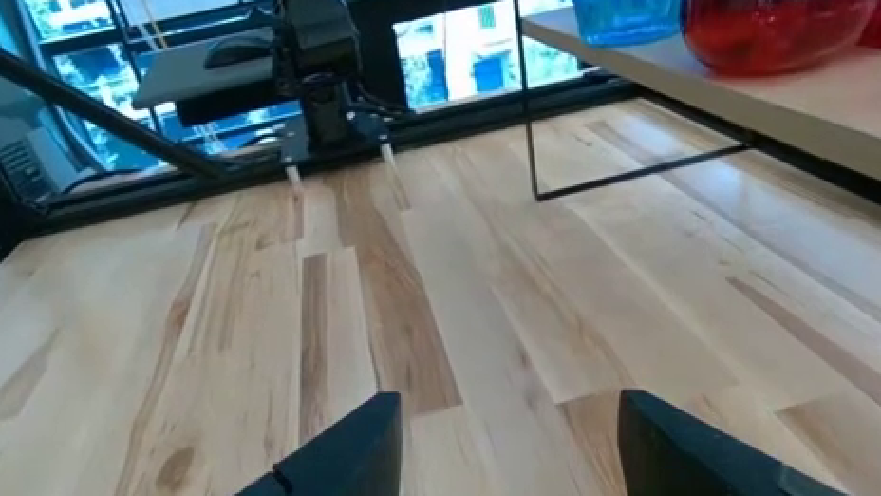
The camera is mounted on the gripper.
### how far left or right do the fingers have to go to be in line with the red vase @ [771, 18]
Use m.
Right 0.099 meters.

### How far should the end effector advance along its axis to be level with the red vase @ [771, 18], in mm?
Around 140 millimeters.

